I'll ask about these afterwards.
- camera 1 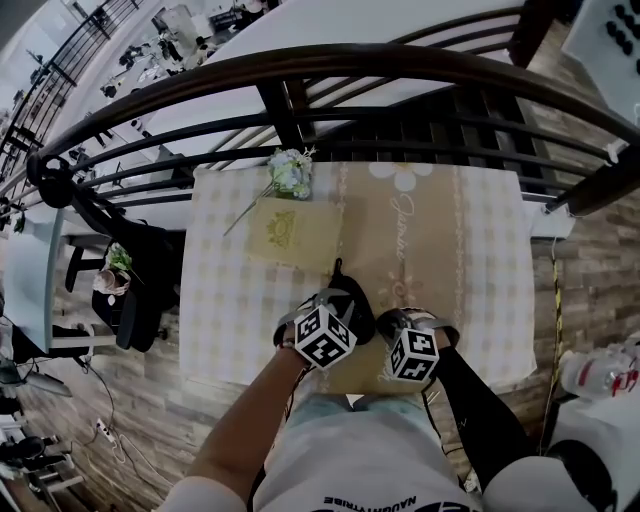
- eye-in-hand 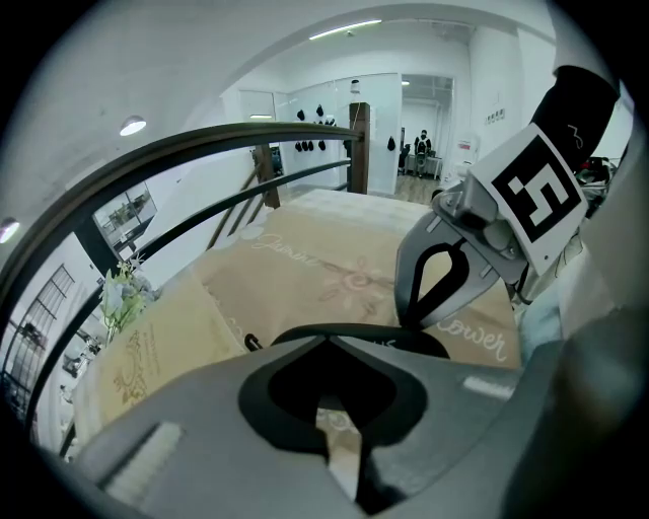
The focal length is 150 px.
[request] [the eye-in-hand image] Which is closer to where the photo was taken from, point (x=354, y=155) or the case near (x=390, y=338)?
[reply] the case near (x=390, y=338)
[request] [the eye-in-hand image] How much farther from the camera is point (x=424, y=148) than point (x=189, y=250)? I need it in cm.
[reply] 181.4 cm
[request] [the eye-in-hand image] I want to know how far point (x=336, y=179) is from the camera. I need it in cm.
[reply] 322.2 cm
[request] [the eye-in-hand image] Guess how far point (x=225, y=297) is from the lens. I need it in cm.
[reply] 20.2 cm
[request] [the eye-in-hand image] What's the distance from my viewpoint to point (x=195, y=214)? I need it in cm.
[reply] 34.8 cm
